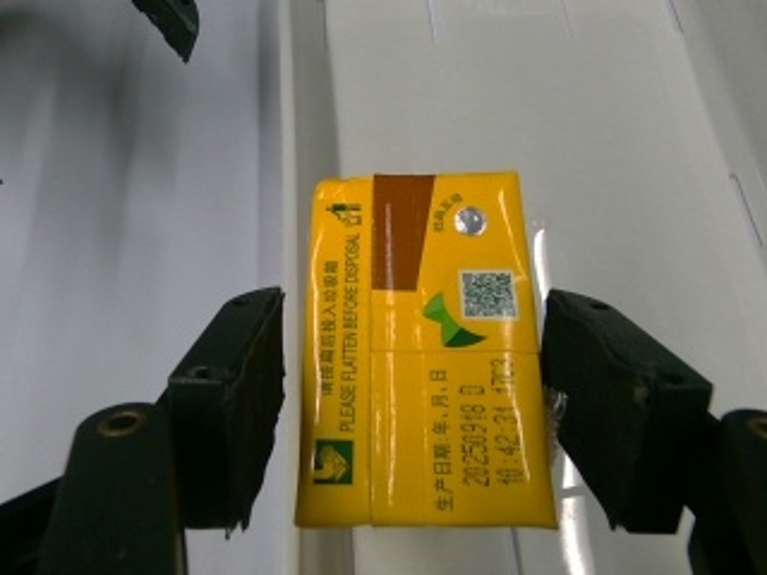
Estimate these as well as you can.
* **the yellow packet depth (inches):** 3
